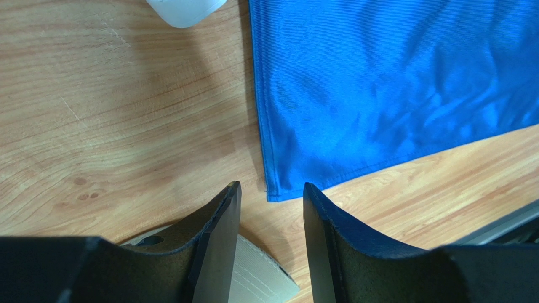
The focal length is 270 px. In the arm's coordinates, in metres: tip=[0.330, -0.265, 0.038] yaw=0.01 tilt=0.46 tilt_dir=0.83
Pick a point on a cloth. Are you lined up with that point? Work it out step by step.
Cloth: pixel (396, 79)
Spot straight below the gripper: (257, 160)
Error right in the image ~ 0.093 m
Error up in the image ~ 0.045 m
Image right, in the arm's axes = (cos(yaw), sin(yaw)) = (cos(0.01), sin(0.01)) = (1.000, 0.010)
Image up, in the arm's axes = (-sin(yaw), cos(yaw)) = (-0.010, 1.000)
Move = error right * image right + error up * image up = 0.093 * (1.000, 0.010) + 0.045 * (-0.010, 1.000) = (0.093, 0.046) m
Goal = tip + move = (0.330, -0.265) + (0.093, 0.046) = (0.423, -0.219) m
Distance to move = sqrt(0.093**2 + 0.046**2) = 0.104 m
Lined up (within 0.02 m)? 0.104 >= 0.02, so no
